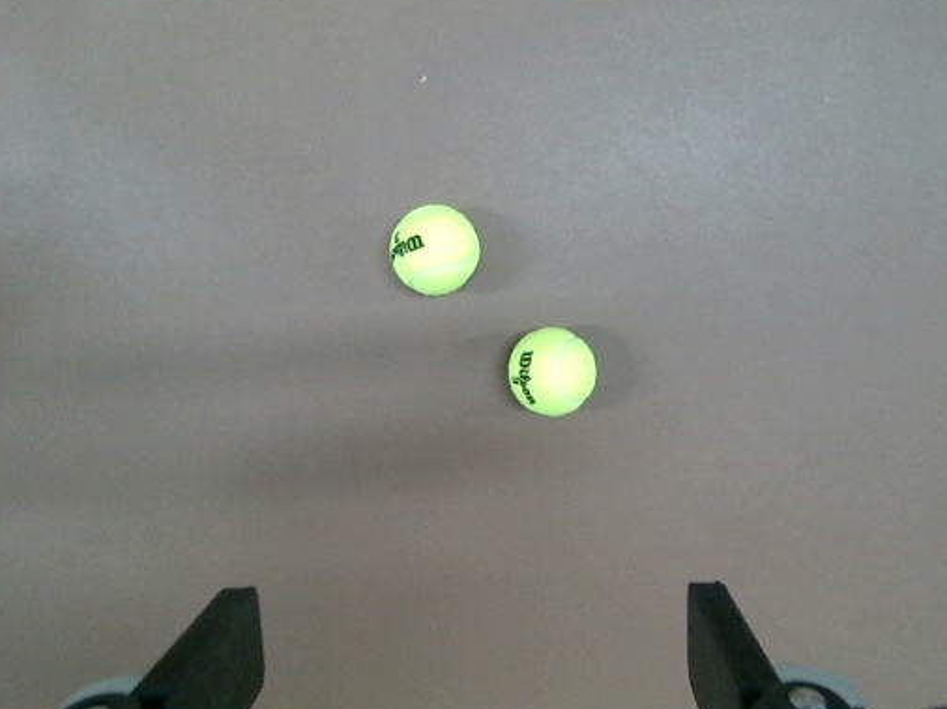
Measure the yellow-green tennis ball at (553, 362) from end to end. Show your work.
Real size ≈ 6.7 cm
Endpoints: (553, 328), (553, 416)
Apparent size = 416 − 328 = 88 px
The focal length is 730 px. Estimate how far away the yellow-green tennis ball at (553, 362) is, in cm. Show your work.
Distance = focal length × real size / apparent size = 730 × 6.7 / 88 = 55.6 cm
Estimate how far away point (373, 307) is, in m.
0.597
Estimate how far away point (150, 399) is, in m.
0.614
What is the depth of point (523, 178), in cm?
57.8
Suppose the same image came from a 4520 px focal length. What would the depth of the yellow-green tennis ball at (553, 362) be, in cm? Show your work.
Distance = focal length × real size / apparent size = 4520 × 6.7 / 88 = 344.1 cm
